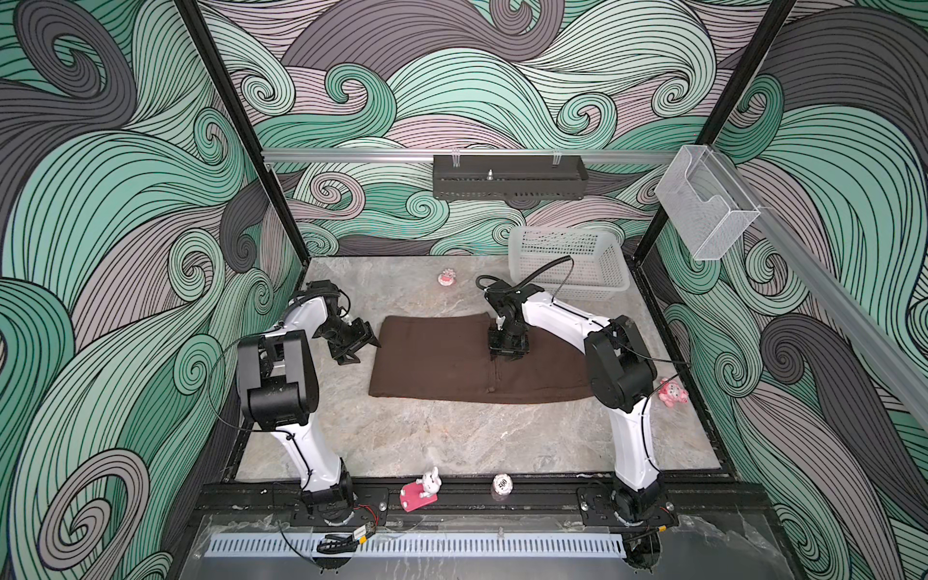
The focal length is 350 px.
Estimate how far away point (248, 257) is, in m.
0.962
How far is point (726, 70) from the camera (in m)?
0.833
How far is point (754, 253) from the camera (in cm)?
81.3
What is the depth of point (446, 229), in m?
1.198
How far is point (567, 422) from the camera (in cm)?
87.5
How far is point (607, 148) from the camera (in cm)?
99.1
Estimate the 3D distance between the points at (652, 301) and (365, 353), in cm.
95.4
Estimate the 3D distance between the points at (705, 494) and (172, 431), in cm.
113.3
